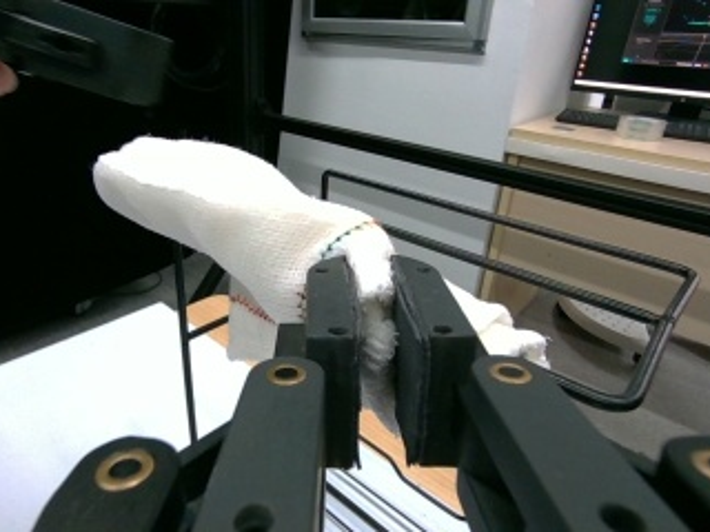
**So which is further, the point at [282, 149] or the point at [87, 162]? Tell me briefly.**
The point at [282, 149] is further.

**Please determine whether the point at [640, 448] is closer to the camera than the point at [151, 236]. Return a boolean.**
True

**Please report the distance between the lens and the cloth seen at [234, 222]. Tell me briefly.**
0.13 m, roughly.

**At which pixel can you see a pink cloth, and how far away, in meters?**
No pink cloth in view, so I can't say.

